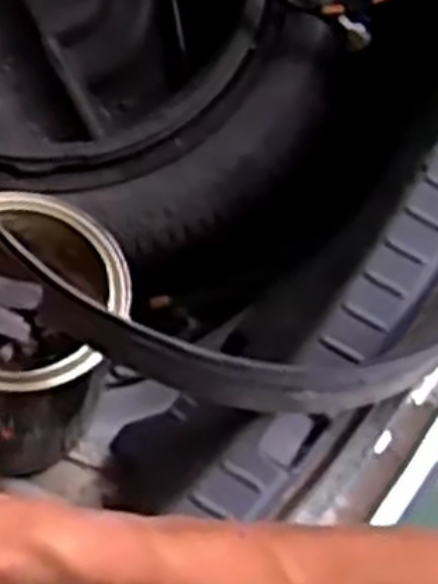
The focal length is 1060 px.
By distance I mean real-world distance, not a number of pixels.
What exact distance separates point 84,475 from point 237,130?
1.019ft

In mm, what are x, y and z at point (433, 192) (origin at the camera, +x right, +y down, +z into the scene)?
(132, -62, 667)

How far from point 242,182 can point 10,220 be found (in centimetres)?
20.2

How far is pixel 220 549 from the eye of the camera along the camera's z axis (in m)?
0.39

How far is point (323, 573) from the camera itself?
15.39 inches

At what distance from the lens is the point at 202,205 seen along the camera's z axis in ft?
2.93

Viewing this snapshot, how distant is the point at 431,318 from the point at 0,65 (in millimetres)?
527

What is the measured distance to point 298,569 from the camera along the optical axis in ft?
1.29

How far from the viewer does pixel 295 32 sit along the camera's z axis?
0.93 metres

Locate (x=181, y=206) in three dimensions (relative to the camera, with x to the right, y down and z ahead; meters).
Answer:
(-0.032, -0.072, 0.891)

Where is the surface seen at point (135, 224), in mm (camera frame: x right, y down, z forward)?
(-71, -57, 897)

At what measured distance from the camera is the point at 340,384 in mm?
615

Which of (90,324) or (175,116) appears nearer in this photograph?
(90,324)

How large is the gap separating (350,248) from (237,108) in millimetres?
278

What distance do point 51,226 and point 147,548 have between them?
485 millimetres

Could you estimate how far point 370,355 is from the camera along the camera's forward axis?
640 millimetres

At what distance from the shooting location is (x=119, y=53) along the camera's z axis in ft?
3.33

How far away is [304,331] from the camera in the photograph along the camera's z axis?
656mm

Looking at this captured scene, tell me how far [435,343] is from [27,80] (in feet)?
1.69
